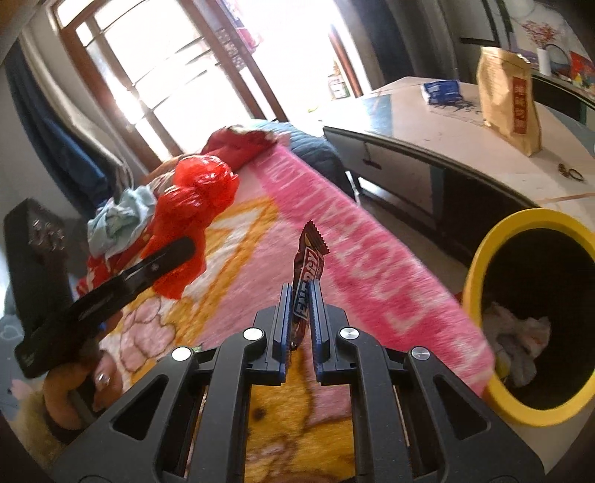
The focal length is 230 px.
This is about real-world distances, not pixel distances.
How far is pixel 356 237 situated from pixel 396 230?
2.528 feet

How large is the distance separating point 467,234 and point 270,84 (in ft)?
5.201

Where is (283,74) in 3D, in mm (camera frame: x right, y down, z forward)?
(-150, -1730, 1992)

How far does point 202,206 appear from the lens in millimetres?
173

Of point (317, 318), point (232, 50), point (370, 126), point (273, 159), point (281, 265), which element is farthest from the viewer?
point (232, 50)

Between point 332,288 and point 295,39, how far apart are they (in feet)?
8.654

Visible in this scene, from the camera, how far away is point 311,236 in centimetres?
13.8

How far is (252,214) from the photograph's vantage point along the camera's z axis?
35.8 cm

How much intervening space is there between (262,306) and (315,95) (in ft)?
9.641

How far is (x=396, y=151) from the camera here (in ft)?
2.025

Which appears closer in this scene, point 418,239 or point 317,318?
point 317,318

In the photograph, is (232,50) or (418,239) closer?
(418,239)

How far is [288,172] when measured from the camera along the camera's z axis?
39.8 cm

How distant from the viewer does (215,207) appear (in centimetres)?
18.4

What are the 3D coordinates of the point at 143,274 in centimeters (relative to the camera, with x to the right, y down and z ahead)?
(-10.1, 2.5, 12.5)

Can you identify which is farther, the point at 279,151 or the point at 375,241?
the point at 279,151

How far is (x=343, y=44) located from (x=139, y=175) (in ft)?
5.873

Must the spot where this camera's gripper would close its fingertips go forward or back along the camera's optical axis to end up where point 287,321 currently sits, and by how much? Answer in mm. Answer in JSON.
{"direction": "back", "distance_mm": 37}

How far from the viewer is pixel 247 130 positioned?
1.615 ft

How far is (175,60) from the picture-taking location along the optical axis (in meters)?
1.059

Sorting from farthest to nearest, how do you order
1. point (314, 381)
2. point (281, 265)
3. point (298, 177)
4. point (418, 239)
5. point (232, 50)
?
point (232, 50)
point (418, 239)
point (298, 177)
point (281, 265)
point (314, 381)

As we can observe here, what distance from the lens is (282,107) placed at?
1.558 m

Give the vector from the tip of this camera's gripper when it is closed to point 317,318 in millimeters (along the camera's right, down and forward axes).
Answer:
(7, -3, -38)

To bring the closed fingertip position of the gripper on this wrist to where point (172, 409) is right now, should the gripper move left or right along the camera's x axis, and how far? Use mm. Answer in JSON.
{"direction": "left", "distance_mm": 36}

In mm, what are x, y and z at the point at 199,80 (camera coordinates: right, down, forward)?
(-689, -1091, 1222)

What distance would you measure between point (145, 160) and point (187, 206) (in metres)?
1.590

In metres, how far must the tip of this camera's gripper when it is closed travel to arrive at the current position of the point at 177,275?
0.097
